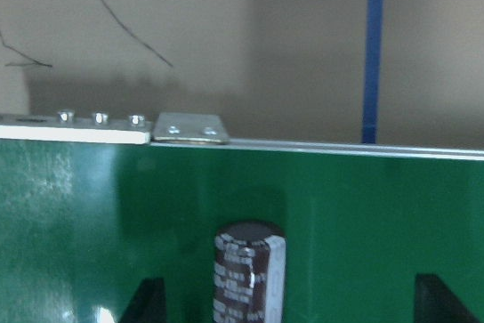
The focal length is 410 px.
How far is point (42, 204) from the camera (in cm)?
17.0
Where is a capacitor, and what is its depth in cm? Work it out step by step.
Pixel: (250, 246)
Opposite edges: (214, 284), (283, 286)
Size in pixels = √((283 − 214)² + (286 − 284)²) = 69 px
Real size ≈ 3.1 cm
Depth = focal length × real size ÷ size in pixels = 410 × 3.1 ÷ 69 = 18.4 cm
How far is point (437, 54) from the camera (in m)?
0.260
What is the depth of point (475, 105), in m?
0.269
